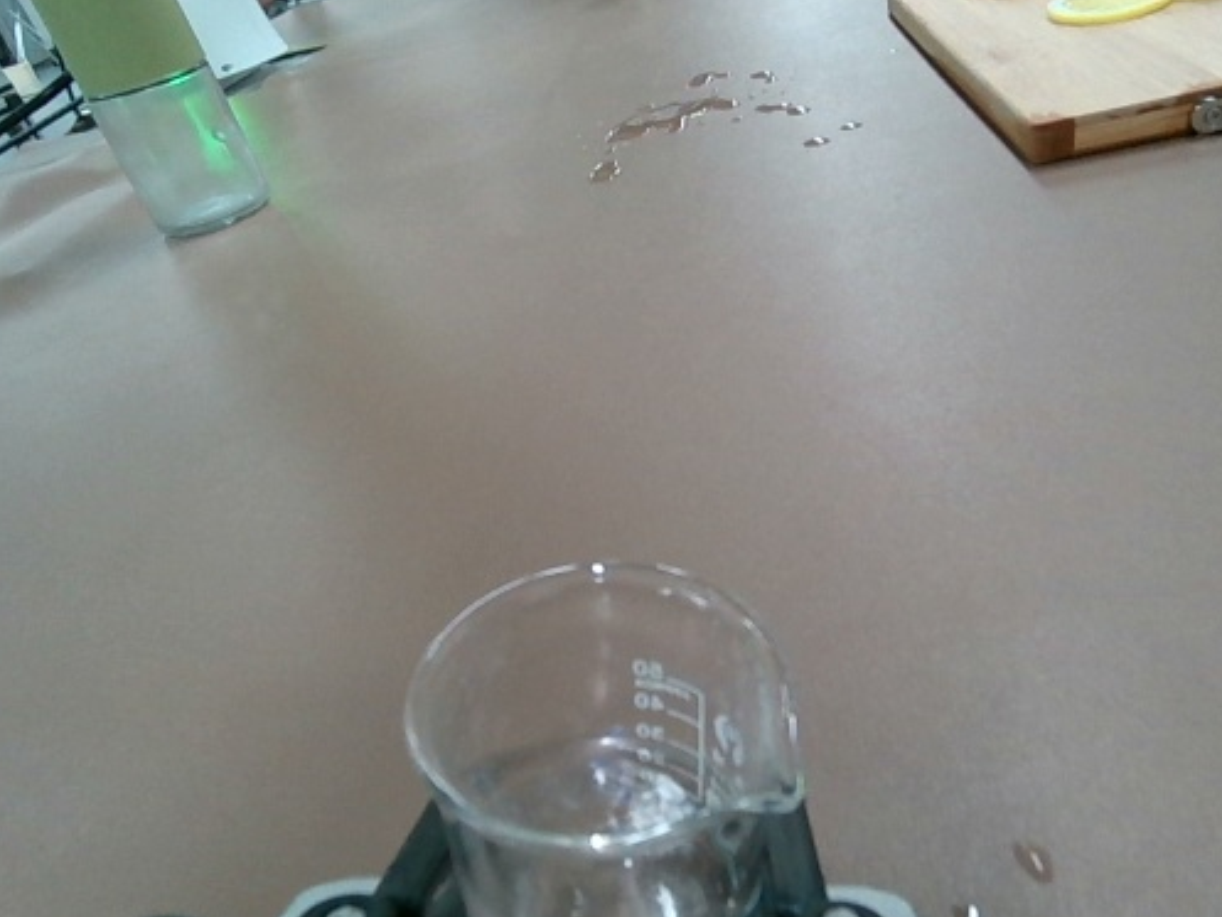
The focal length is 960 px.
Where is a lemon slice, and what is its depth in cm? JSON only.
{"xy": [1100, 6], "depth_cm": 46.9}
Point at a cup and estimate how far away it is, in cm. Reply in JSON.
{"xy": [601, 719], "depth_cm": 18.1}
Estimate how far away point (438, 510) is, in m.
0.271
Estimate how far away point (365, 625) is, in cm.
23.7
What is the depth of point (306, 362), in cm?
37.7
